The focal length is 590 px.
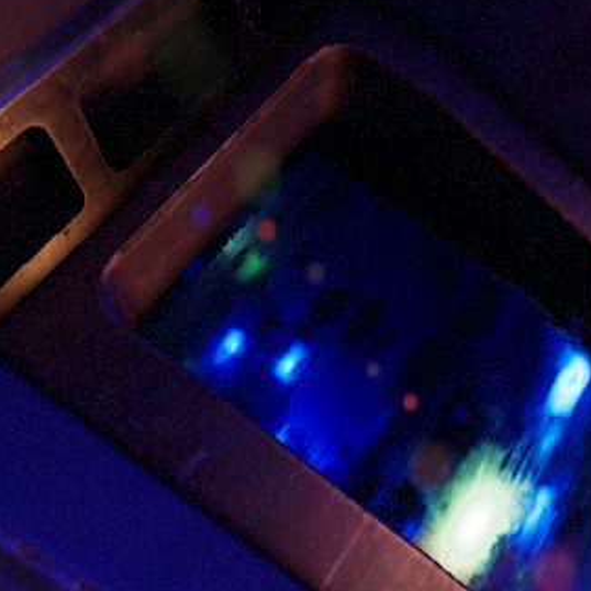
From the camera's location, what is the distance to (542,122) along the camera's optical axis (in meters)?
1.69

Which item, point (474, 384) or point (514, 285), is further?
point (514, 285)

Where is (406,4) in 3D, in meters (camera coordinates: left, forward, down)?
(-0.33, 1.71, -0.83)

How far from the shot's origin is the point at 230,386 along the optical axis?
157cm

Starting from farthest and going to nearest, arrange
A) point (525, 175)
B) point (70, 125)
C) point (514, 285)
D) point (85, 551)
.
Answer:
point (514, 285)
point (525, 175)
point (70, 125)
point (85, 551)

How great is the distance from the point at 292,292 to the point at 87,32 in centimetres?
82

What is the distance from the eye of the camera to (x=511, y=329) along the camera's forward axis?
1767mm

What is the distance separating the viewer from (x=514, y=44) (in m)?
1.61

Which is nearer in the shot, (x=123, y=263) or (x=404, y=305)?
(x=123, y=263)

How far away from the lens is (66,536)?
30.0 inches

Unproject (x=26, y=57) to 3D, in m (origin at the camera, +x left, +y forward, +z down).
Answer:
(0.46, 1.10, -0.41)

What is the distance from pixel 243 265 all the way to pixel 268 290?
107 mm

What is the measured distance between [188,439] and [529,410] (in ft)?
3.50

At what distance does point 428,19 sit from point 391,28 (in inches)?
4.3

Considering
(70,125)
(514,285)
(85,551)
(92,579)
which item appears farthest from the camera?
(514,285)

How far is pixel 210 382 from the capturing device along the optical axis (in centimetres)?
157

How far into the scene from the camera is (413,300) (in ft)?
5.67

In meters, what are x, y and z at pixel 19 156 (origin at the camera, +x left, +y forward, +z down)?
(0.64, 1.46, -0.32)

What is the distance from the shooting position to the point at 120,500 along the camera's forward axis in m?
0.98

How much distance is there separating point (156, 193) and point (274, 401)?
0.60 meters

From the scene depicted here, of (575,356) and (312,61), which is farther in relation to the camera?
(575,356)

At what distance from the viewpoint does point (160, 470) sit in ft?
4.03

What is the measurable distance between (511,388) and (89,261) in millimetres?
1228
